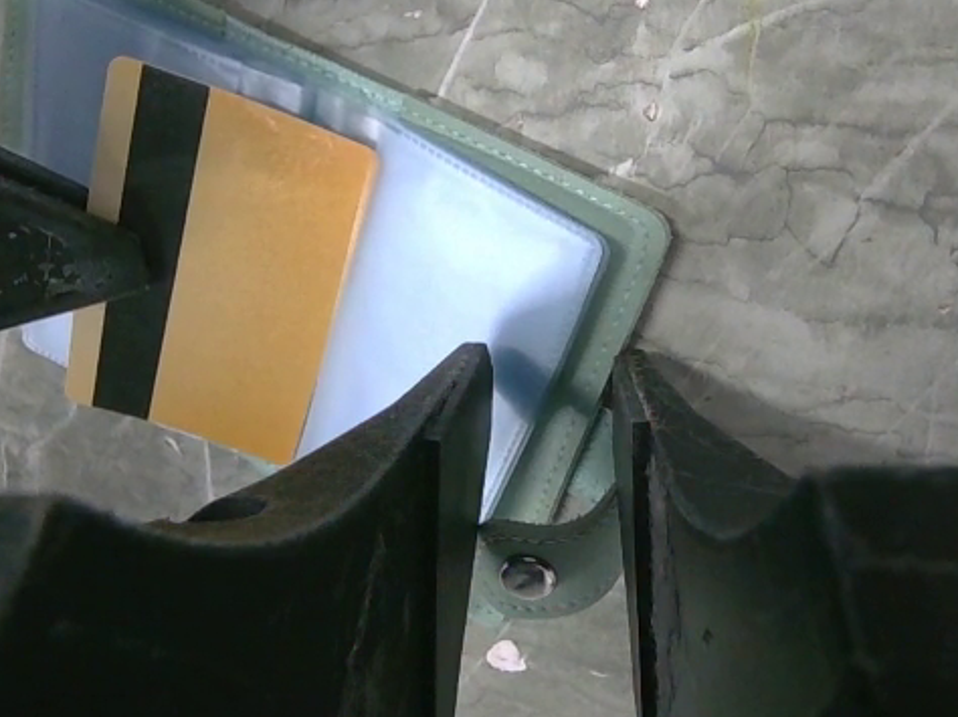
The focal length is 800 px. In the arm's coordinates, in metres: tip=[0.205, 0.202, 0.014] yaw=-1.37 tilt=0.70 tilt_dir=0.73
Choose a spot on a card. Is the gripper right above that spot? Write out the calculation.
Card: pixel (245, 198)
Spot straight below the gripper: (576, 344)
Offset right in the picture ~ -0.068 m
Offset up in the picture ~ 0.025 m
Picture right, in the arm's axes = (cos(yaw), sin(yaw)) = (cos(-1.37), sin(-1.37)) = (0.199, -0.980)
Picture up, in the arm's axes = (-sin(yaw), cos(yaw)) = (0.980, 0.199)
Move = offset right * picture right + offset up * picture up = -0.068 * (0.199, -0.980) + 0.025 * (0.980, 0.199) = (0.011, 0.072) m
Goal = tip + move = (0.205, 0.202) + (0.011, 0.072) = (0.216, 0.274) m
Distance to move = sqrt(0.011**2 + 0.072**2) = 0.073 m
Lined up (within 0.02 m)? 0.073 >= 0.02, so no
